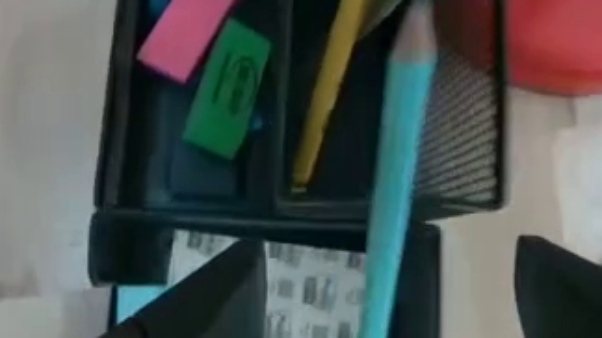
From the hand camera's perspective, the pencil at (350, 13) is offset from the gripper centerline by 0.033 m up.
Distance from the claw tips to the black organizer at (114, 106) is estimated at 0.132 m.
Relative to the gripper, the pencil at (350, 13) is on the left.
